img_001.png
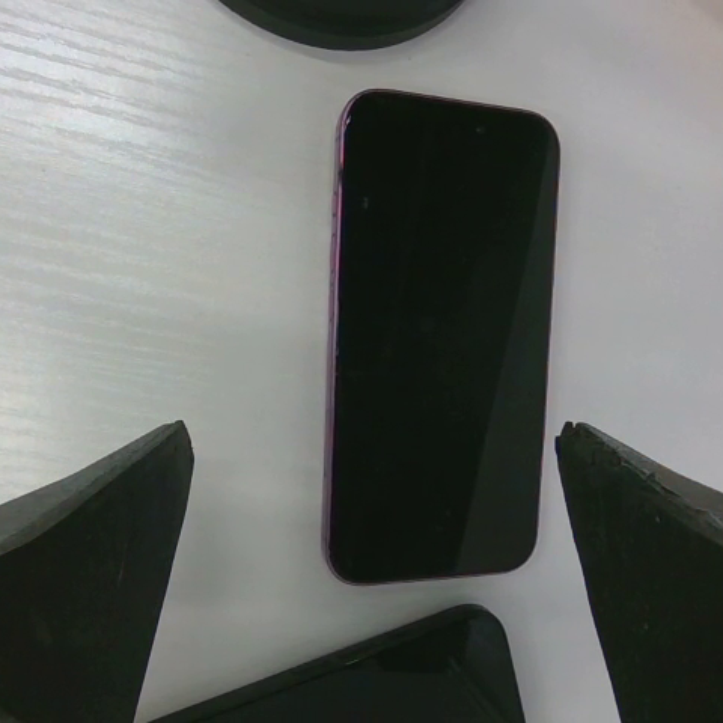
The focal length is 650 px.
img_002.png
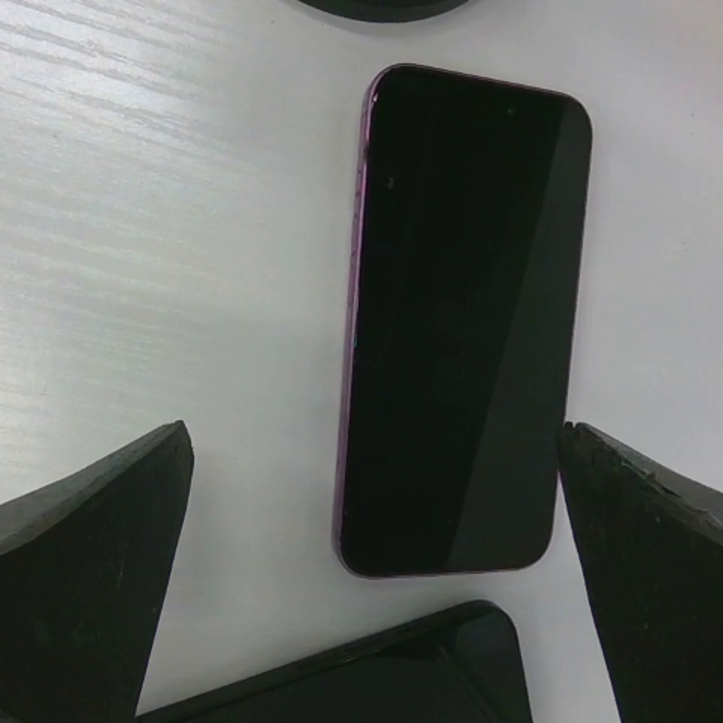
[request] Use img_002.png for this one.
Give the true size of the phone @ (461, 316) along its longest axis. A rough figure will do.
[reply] 15 cm.
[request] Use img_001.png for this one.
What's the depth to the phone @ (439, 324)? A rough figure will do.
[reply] 20 cm.
